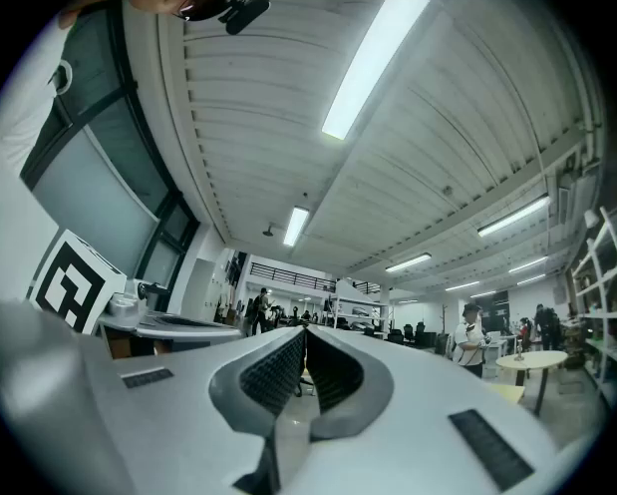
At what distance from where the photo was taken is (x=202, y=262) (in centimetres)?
246.5

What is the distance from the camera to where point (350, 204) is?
2.168 metres

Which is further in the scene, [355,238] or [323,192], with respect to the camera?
[355,238]

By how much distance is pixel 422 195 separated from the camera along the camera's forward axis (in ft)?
5.580

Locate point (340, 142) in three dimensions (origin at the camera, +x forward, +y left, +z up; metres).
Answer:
(1.366, -0.327, 1.076)

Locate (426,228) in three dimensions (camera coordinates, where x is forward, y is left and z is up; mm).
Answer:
(2240, -2026, 347)

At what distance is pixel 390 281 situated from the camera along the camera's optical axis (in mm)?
4735

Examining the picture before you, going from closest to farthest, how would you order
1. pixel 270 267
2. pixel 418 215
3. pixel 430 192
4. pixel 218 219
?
pixel 430 192 → pixel 418 215 → pixel 218 219 → pixel 270 267

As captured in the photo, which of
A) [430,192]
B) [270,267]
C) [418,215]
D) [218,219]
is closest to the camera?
[430,192]

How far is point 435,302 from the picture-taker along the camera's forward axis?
4.657 m

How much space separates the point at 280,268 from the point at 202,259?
3.906 meters

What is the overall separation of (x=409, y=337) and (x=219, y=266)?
7.501m

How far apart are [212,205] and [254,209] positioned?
79.9cm

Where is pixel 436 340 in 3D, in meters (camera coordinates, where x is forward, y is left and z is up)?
(4.499, -5.232, -3.759)

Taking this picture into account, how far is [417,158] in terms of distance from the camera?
4.282 feet

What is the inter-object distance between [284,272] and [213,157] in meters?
5.117

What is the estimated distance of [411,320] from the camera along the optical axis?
5.342 meters

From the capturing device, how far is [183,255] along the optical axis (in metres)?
2.391

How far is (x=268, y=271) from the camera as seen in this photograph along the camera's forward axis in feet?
20.023

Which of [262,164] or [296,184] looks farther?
[296,184]

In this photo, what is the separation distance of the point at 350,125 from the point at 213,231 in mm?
3173

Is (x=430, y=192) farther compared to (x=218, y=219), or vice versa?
(x=218, y=219)

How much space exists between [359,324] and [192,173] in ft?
15.886
